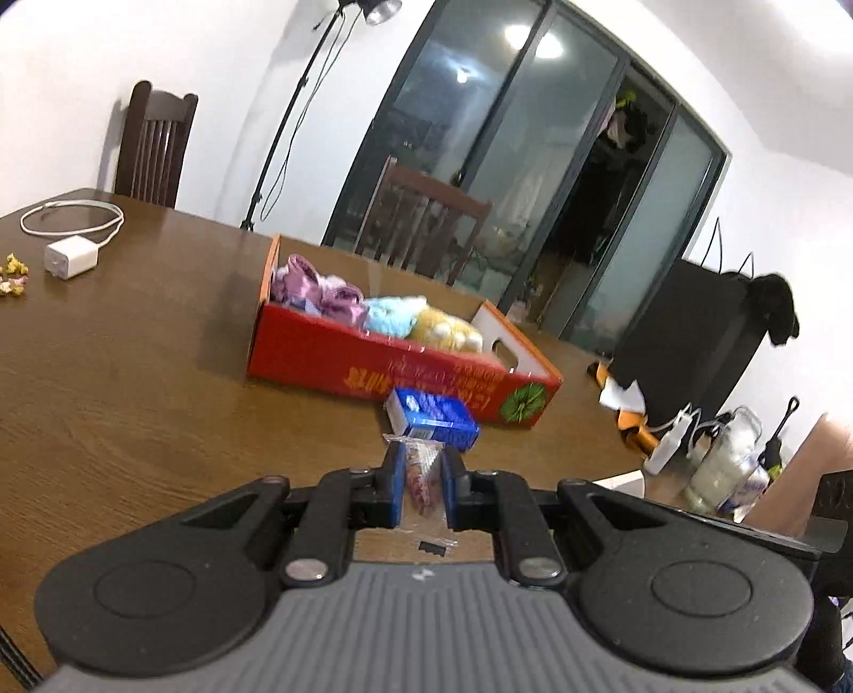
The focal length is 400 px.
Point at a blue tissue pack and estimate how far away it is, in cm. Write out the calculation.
Pixel: (432, 420)
Endpoints: (386, 406), (479, 430)
Apparent span = √((479 - 386)² + (430 - 406)²) = 96 px
Actual span ≈ 8.7 cm
Distance from the camera = focal length × actual span / apparent span = 400 × 8.7 / 96 = 36.2 cm
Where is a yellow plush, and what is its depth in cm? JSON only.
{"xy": [447, 329], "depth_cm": 47.5}
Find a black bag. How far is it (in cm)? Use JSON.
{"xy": [703, 361], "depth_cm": 58.5}
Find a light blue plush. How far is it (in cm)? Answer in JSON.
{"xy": [392, 314], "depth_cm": 45.4}
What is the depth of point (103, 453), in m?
0.18
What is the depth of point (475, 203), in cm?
129.8
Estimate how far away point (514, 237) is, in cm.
227.4
